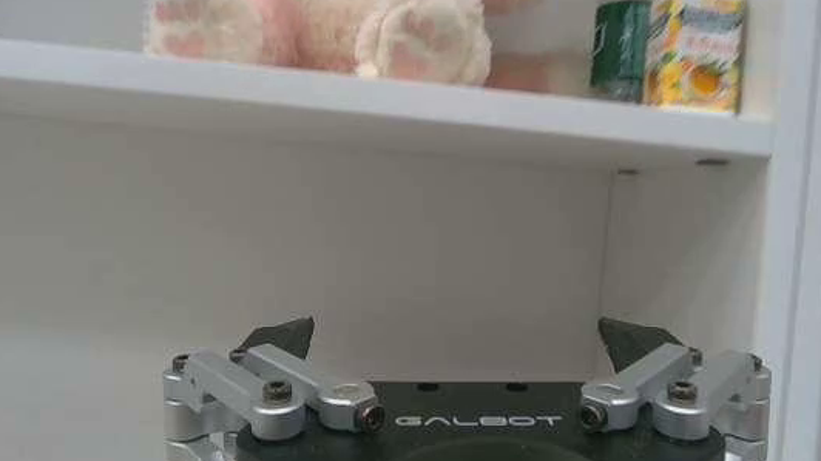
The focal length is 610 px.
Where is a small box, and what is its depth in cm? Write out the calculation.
Position in the image: (698, 13)
Opposite edges: (649, 42), (742, 48)
Size in the image = √((742 - 649)² + (48 - 42)²) = 93 px
Actual size ≈ 5.0 cm
Distance = focal length · actual size / size in the image = 610 · 5.0 / 93 = 32.8 cm
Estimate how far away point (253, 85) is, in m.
0.288
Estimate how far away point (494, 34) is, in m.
0.529
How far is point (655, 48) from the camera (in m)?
0.349
